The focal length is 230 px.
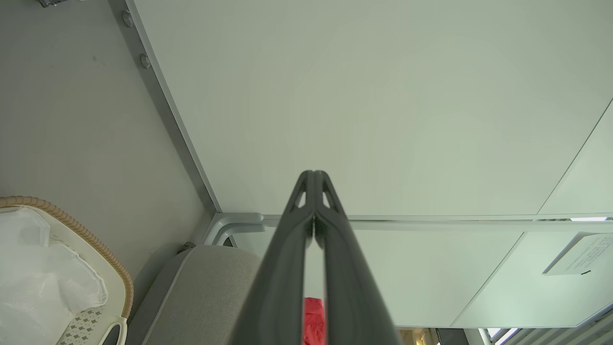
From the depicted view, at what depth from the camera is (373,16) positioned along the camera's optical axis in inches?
19.68

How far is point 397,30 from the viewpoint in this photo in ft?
1.675

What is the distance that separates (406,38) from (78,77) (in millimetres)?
692

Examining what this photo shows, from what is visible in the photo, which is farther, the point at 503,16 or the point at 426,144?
the point at 426,144

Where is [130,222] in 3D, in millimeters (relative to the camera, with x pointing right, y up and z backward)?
(-466, -109, -584)

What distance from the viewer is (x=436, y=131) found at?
63.2cm

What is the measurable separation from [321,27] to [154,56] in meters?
0.420

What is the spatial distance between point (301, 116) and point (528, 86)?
56.5 cm

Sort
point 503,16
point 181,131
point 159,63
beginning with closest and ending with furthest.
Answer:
point 503,16 < point 159,63 < point 181,131

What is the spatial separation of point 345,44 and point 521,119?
1.620 feet

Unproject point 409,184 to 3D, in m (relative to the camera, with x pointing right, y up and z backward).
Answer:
(0.316, -0.012, -0.719)

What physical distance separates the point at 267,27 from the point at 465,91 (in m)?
0.506

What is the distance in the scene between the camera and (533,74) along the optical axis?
515 millimetres

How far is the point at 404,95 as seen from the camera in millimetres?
589

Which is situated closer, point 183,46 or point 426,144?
point 183,46

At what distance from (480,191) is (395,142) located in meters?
0.320

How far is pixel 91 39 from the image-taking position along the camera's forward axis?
1.438ft

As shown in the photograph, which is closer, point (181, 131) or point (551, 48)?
point (551, 48)

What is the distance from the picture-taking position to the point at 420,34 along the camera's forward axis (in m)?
0.509

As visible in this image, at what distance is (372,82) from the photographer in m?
0.580

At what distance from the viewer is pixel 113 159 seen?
1.730 feet

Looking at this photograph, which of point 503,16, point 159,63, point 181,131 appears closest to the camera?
point 503,16

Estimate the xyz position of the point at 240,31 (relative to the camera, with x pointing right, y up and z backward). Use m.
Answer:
(-0.159, 0.350, -0.531)
